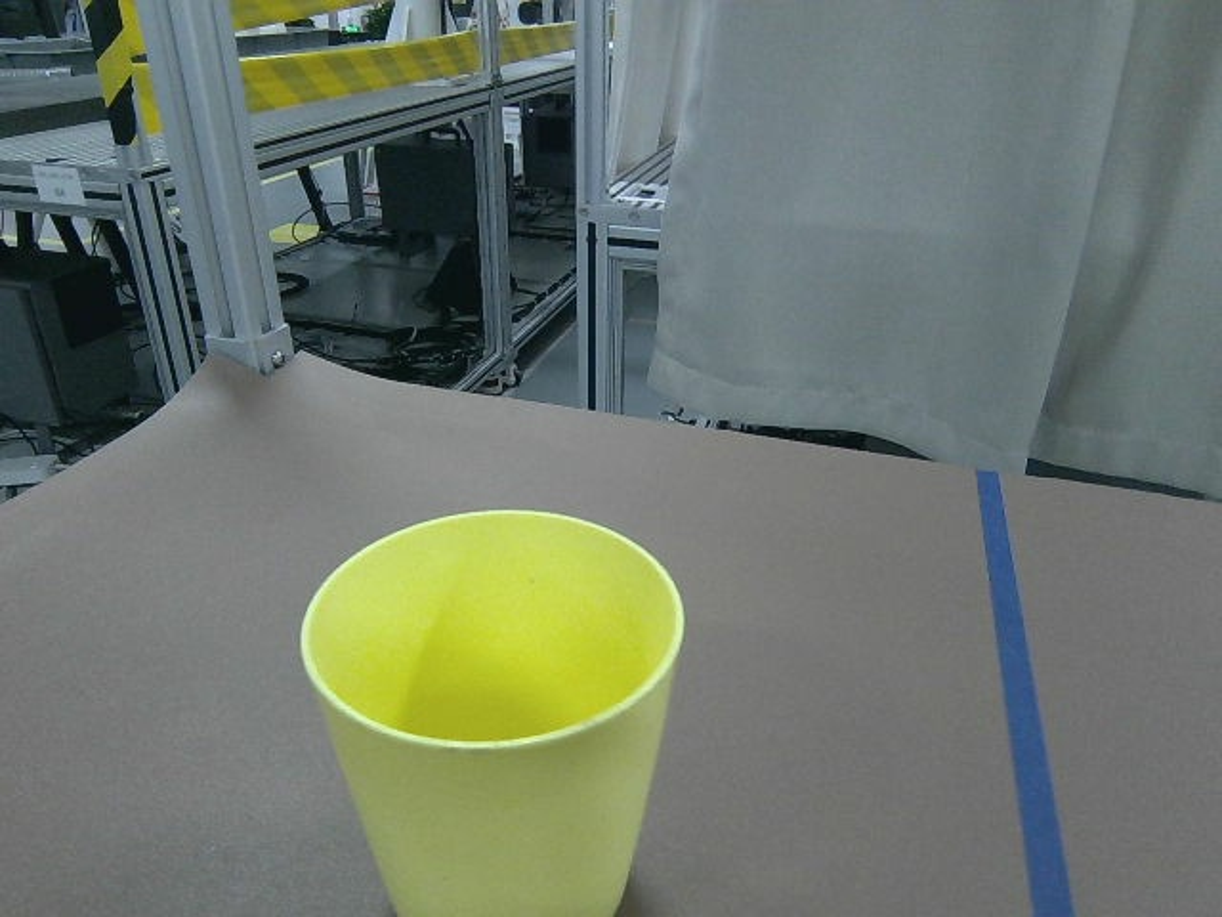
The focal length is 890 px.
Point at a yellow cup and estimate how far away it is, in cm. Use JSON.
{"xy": [489, 654], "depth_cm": 23.1}
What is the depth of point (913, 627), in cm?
32.6
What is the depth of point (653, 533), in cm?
38.1
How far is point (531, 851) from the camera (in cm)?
17.5
